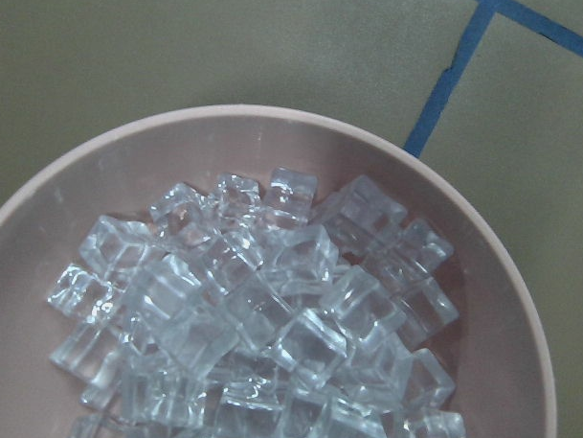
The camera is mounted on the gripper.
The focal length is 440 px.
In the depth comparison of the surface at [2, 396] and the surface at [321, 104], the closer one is the surface at [2, 396].
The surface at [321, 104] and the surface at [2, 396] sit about 0.19m from each other.
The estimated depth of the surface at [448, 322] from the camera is 0.18m.
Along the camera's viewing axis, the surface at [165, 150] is 0.16m out.
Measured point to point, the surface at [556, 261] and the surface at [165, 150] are 0.21m apart.
